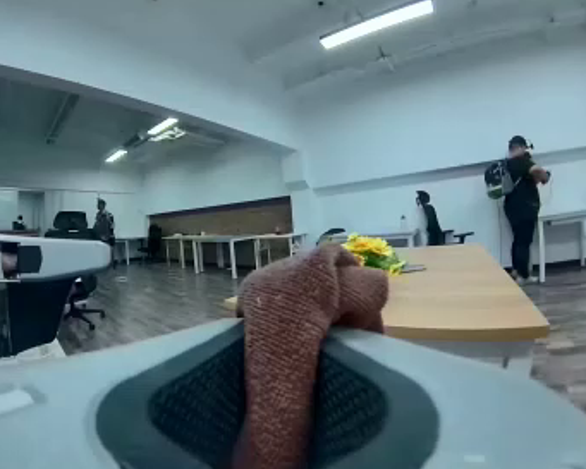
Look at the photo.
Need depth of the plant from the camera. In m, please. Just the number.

0.71

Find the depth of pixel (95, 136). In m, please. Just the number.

4.93

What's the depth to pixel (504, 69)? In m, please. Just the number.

2.47

